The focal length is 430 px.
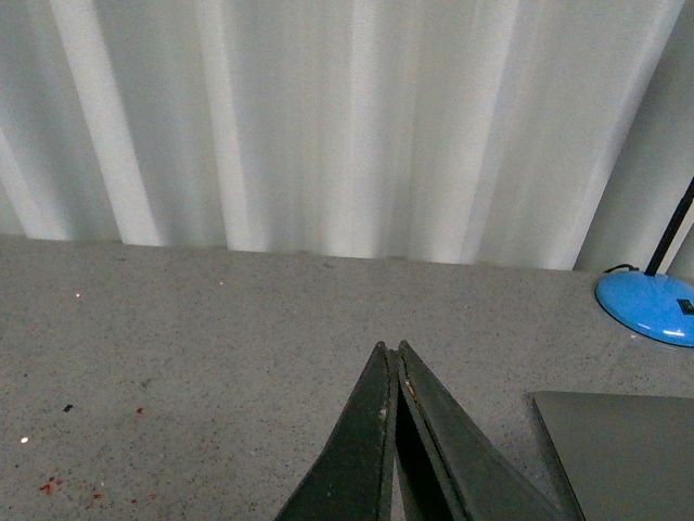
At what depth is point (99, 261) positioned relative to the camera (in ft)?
1.864

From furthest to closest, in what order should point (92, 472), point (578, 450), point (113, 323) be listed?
point (113, 323)
point (578, 450)
point (92, 472)

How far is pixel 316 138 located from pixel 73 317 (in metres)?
0.347

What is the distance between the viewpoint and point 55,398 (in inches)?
14.83

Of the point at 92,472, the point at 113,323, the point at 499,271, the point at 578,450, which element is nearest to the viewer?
the point at 92,472

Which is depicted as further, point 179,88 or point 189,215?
point 189,215

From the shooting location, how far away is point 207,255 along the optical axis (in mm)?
599

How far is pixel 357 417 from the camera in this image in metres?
0.073

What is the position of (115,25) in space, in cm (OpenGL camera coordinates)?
(-24.8, 25.9, -46.0)

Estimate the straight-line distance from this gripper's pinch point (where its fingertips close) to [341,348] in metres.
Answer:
0.358

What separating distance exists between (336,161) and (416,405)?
0.485 m

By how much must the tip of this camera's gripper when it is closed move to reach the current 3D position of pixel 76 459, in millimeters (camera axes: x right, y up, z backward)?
(-216, -127, -228)

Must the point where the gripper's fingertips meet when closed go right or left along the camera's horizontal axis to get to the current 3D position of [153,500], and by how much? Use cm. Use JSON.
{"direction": "left", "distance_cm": 14.7}

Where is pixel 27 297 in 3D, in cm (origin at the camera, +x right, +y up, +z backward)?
(-36.9, -3.6, -49.6)

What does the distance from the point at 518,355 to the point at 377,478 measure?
0.445m

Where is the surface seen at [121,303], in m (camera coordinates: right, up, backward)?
(-0.258, -0.042, -0.496)

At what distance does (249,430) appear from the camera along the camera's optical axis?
14.26 inches

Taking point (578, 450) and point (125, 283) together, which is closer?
point (578, 450)

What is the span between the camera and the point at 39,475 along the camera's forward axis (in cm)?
31.7

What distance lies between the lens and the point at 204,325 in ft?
1.550

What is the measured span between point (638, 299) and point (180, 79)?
62.1 centimetres

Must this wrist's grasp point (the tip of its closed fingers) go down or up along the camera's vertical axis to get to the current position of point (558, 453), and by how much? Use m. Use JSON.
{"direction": "down", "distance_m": 0.133}

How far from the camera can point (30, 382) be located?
39.0 centimetres

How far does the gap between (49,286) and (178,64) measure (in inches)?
12.04

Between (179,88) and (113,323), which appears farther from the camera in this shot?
(179,88)

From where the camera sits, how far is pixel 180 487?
12.44 inches

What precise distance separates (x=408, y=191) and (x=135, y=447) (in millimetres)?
422
